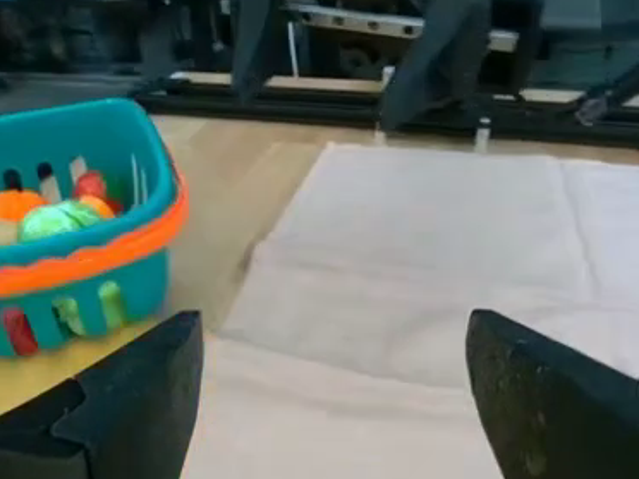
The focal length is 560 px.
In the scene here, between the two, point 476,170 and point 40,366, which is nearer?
point 40,366

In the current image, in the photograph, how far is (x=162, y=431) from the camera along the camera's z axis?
0.084m

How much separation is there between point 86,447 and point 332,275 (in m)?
0.336

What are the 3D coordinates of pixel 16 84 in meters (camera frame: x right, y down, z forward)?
(-1.918, -0.980, 3.371)

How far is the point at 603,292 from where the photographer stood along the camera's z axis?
38.0cm

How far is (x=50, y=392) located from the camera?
0.230 ft

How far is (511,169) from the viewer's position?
21.14 inches

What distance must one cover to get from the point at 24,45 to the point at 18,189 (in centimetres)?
352.6

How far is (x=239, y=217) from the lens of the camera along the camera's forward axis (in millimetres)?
467

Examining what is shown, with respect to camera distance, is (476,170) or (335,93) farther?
(335,93)

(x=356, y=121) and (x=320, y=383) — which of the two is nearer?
(x=320, y=383)

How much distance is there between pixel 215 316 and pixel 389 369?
11.6 centimetres

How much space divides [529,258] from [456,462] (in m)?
0.194

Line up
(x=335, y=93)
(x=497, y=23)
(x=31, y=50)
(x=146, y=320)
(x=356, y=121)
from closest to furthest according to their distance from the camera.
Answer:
(x=497, y=23) → (x=146, y=320) → (x=356, y=121) → (x=335, y=93) → (x=31, y=50)

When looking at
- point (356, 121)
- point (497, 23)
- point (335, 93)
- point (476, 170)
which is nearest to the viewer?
point (497, 23)

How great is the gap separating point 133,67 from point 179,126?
3005 mm

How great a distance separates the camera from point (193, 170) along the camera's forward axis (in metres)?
0.543

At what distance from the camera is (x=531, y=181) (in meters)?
0.516

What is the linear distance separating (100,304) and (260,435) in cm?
12.1

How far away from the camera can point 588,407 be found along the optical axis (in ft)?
0.238

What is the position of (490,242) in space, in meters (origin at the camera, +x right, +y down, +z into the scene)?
(0.128, 0.003, 0.430)

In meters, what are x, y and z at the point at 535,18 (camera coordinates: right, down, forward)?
(0.105, -0.109, 0.282)

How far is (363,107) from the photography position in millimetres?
644
